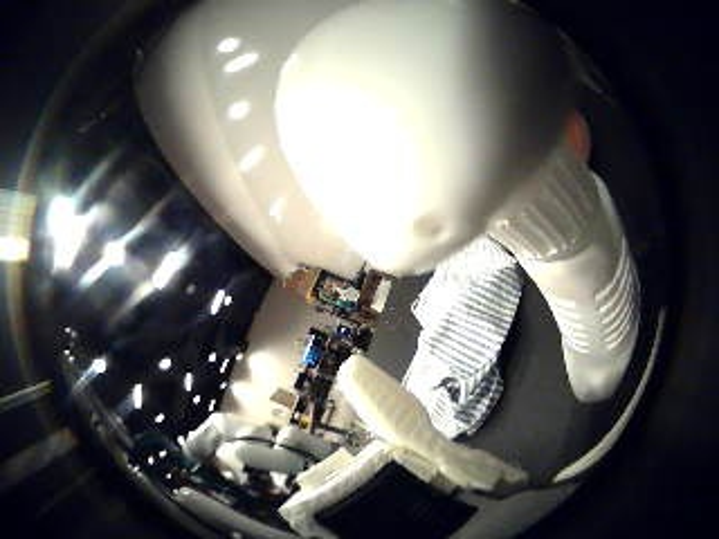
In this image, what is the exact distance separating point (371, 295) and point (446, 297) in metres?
1.361

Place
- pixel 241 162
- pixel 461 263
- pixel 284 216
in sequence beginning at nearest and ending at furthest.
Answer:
pixel 461 263
pixel 241 162
pixel 284 216

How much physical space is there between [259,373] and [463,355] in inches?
247.45

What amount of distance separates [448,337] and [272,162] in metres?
1.381

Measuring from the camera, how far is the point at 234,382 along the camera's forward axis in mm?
4098

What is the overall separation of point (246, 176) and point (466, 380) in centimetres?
177.7

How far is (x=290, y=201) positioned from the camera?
1369 millimetres

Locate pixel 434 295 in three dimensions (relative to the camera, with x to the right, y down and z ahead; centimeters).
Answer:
(21.7, 8.4, 45.1)

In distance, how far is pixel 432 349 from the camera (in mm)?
249

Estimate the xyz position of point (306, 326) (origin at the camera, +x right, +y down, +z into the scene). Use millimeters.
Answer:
(-1654, 2009, 5291)

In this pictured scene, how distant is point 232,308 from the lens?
4111 mm

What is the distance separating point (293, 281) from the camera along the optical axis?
2548 mm

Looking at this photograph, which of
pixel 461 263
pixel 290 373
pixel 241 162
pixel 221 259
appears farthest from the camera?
pixel 290 373

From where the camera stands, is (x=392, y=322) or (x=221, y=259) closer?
(x=392, y=322)

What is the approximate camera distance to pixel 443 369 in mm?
217

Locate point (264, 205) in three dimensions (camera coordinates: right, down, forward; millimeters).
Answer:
(-947, -611, 1548)

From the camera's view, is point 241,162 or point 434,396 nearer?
point 434,396

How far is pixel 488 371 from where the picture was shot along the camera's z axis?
0.544ft

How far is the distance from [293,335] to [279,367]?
1.121 meters

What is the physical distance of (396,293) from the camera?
0.847 metres

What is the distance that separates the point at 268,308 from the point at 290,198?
17.046 feet

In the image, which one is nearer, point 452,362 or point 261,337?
point 452,362

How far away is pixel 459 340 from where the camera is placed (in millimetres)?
220
